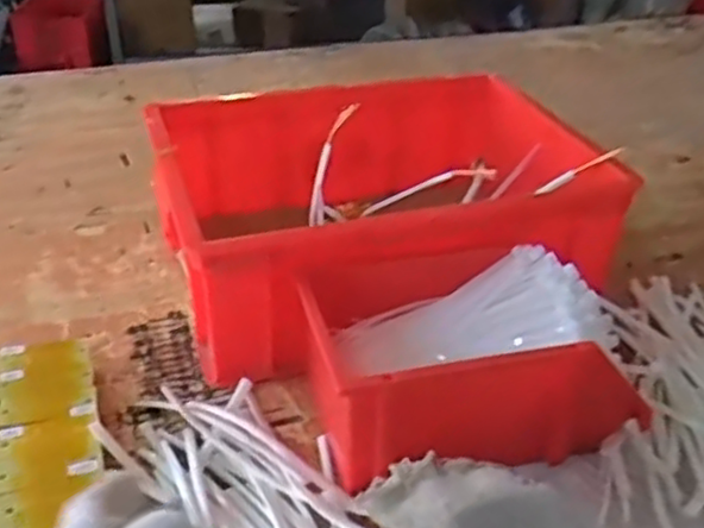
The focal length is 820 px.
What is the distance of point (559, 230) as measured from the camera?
92.5 centimetres

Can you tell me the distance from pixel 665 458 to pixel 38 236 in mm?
693

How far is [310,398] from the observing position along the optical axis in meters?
0.711

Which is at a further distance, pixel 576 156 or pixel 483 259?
pixel 576 156

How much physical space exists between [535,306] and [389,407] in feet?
0.583

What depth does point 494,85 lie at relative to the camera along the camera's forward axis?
1013mm

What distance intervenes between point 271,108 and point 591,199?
37.1cm

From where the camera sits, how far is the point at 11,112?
1.291m

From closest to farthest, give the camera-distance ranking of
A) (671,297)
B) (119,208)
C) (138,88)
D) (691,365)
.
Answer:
(691,365), (671,297), (119,208), (138,88)

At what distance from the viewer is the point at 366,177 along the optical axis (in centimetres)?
108.4

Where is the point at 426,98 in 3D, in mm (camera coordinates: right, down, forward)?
(93, -207, 1029)

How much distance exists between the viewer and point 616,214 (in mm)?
869

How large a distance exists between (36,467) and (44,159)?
2.139ft

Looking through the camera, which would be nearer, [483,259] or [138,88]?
[483,259]

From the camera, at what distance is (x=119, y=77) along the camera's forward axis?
56.73 inches

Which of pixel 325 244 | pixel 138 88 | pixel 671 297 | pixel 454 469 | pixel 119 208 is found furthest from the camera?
pixel 138 88

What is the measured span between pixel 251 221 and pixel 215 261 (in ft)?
1.176

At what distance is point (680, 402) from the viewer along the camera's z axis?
705 millimetres

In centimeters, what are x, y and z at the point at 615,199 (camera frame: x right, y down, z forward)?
(27.4, -6.7, 85.8)

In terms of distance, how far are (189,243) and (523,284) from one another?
0.918 ft

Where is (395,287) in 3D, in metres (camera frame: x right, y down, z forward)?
(0.037, 0.020, 0.694)

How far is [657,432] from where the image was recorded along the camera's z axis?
680 mm

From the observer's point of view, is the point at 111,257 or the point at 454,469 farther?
the point at 111,257
